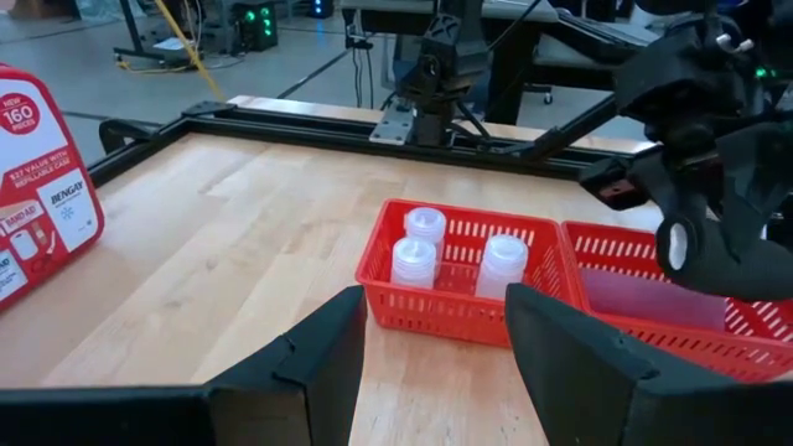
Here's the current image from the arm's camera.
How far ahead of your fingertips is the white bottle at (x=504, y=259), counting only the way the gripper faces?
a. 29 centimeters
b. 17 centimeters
b. 17 centimeters
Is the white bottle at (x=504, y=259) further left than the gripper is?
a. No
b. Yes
a. No
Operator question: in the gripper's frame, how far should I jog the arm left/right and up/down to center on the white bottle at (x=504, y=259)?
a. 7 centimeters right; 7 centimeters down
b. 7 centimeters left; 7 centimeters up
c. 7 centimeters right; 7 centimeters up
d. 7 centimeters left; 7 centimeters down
a. 7 centimeters right; 7 centimeters down
